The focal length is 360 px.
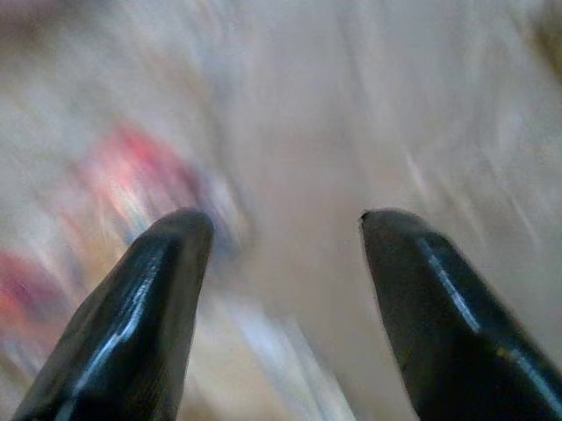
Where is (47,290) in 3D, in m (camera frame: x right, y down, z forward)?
(-0.195, 0.072, 0.298)

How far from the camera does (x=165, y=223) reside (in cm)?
8.0

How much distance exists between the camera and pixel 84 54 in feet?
1.444

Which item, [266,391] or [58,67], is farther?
[58,67]

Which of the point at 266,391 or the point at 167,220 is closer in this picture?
the point at 167,220

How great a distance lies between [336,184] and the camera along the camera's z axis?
0.351 m

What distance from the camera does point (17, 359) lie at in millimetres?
274

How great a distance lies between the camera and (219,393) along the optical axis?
26.6 centimetres

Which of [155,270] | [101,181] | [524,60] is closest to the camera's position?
[155,270]

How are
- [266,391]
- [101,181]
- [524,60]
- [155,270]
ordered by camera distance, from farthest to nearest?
[524,60], [101,181], [266,391], [155,270]

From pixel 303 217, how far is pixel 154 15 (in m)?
0.355

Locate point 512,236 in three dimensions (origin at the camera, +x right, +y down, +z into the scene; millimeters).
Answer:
(214, 28, 321)

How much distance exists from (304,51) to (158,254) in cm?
42.3

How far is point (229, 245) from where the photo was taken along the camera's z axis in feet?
1.032

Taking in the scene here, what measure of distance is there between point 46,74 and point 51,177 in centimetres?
15.1

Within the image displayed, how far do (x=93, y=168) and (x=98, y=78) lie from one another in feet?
0.428

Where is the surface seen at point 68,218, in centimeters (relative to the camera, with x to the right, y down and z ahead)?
(-20.0, 1.2, 33.5)

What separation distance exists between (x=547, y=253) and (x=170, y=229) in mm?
355

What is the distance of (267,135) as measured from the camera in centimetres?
38.0

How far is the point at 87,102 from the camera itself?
0.408m

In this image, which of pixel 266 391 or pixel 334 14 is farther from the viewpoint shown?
pixel 334 14

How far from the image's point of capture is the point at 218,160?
365 millimetres

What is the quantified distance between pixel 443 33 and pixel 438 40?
1.5 cm
